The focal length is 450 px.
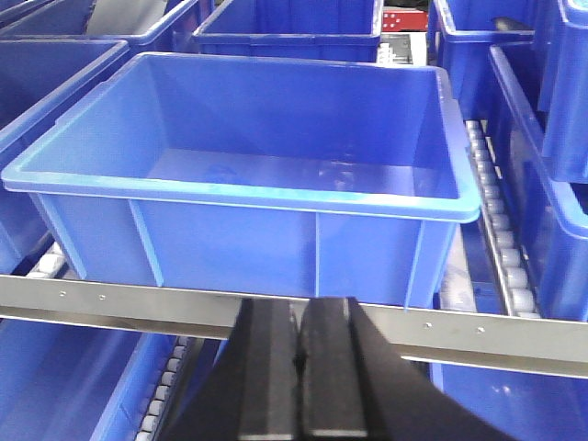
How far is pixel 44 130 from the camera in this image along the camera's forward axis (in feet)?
1.968

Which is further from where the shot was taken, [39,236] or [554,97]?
[39,236]

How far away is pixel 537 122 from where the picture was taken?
54.0 cm

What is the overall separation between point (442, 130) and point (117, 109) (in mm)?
437

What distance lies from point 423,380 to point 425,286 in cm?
44.2

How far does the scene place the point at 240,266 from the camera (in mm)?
515

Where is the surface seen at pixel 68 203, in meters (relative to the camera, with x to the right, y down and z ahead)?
(-0.236, -0.003, 0.482)

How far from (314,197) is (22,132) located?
37.4cm

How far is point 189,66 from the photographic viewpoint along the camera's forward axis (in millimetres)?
713

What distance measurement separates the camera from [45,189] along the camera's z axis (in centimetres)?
46.2

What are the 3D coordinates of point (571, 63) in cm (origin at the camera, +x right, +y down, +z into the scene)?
(24.6, -12.6, 40.7)

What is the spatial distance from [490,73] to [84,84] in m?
0.648

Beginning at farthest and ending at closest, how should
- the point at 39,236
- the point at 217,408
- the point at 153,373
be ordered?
the point at 153,373
the point at 39,236
the point at 217,408

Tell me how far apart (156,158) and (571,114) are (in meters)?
0.584

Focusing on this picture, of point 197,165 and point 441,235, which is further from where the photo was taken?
point 197,165

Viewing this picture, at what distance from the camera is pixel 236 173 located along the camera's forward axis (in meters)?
0.738

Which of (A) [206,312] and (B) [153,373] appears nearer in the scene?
(A) [206,312]

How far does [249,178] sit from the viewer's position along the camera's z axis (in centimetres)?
72.7

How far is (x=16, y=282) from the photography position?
0.582 m

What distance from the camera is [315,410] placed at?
78 mm

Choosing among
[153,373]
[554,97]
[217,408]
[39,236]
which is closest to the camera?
[217,408]

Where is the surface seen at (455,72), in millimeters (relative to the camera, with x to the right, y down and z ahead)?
(280, -232, 792)

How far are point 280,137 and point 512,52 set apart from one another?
39.6 cm
